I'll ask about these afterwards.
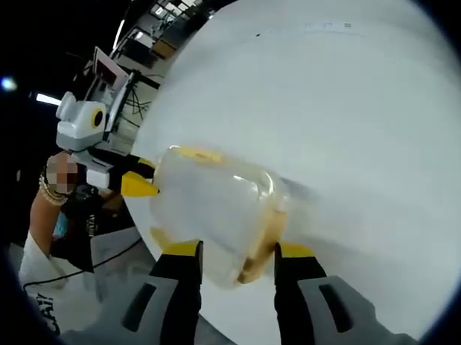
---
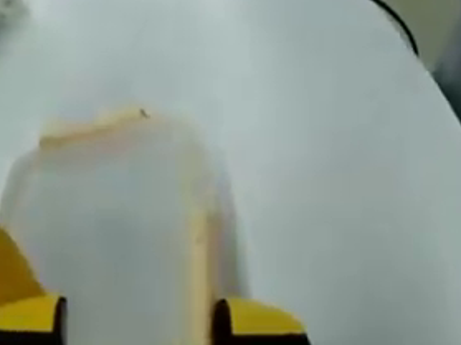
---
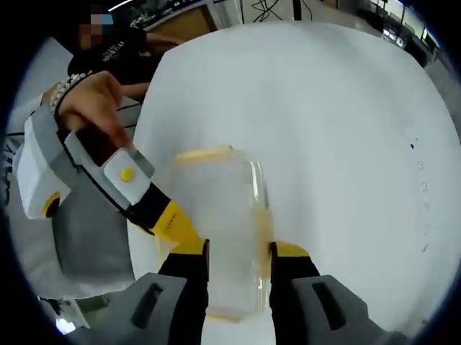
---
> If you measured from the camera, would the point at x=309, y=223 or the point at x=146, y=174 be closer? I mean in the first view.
point at x=309, y=223
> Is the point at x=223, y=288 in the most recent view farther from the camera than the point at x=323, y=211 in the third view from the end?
Yes.
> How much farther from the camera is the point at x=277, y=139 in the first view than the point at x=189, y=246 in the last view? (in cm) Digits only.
9.3
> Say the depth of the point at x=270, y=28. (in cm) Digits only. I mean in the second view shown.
28.2
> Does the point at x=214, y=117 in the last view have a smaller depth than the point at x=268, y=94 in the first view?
No.
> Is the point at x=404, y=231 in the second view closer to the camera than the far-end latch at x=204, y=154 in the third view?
Yes.
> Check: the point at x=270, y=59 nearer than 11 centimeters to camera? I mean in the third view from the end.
No.
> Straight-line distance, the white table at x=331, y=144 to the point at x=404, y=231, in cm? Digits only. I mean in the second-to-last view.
7.1
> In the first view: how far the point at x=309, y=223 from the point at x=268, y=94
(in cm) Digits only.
18.3
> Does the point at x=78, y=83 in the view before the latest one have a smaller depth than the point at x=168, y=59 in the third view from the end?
Yes.
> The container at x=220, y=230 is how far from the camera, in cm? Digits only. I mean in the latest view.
19.8
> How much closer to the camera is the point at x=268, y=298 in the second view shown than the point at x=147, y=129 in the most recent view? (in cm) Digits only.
10.7
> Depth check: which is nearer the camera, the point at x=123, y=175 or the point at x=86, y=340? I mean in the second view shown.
point at x=86, y=340
